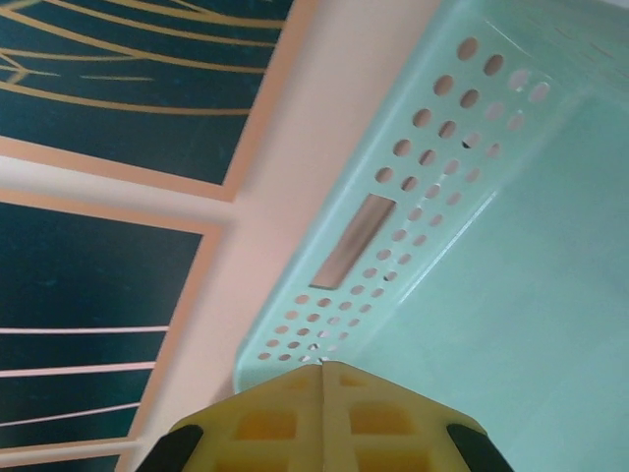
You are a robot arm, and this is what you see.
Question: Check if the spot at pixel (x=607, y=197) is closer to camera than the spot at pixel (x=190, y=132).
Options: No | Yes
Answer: Yes

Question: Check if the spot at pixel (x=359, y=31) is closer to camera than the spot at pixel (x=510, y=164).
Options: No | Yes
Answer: No

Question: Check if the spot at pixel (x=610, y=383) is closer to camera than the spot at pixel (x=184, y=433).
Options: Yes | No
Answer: No

